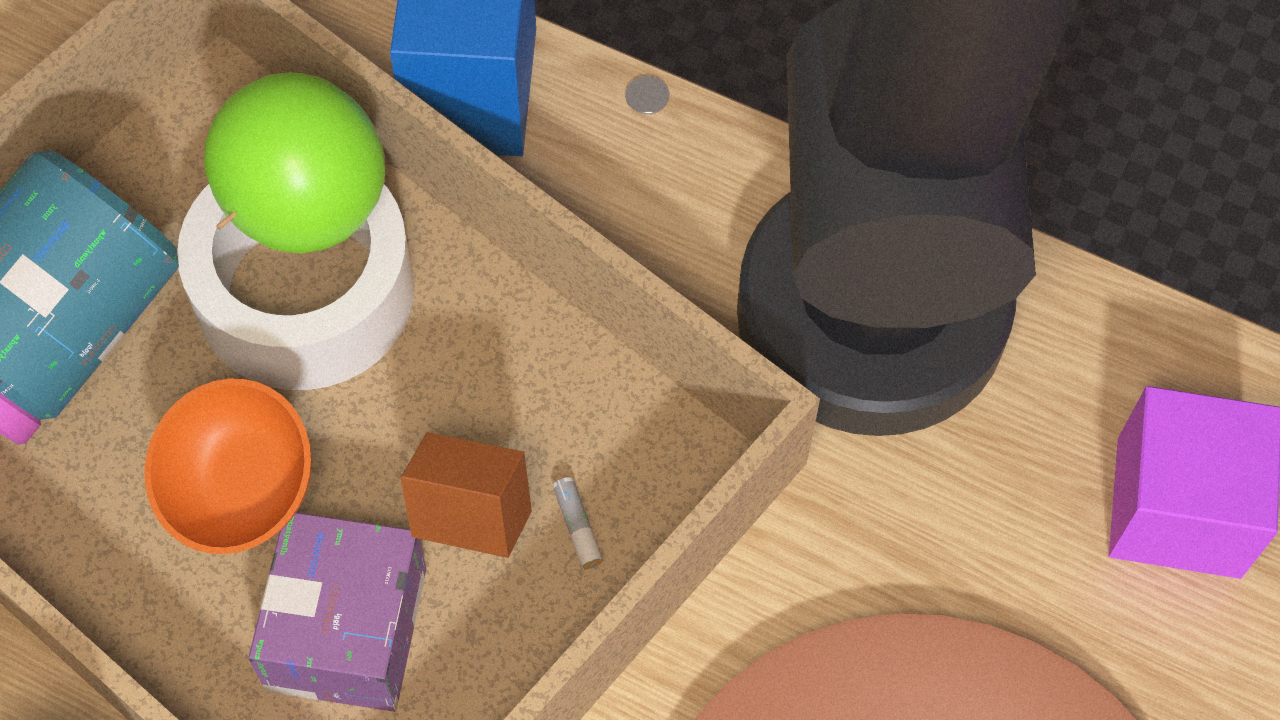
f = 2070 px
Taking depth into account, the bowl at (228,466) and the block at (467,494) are 12.5 centimeters apart.
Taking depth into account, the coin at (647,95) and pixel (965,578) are 30.6 centimeters apart.
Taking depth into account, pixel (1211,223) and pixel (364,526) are 136.7 centimeters apart.
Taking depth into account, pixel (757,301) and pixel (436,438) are 18.1 centimeters apart.
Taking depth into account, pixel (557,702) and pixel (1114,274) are 37.1 centimeters apart.
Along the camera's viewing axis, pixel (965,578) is 97.3 centimeters out.
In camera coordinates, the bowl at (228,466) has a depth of 93.9 centimeters.
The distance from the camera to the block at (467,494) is 88.8 centimeters.
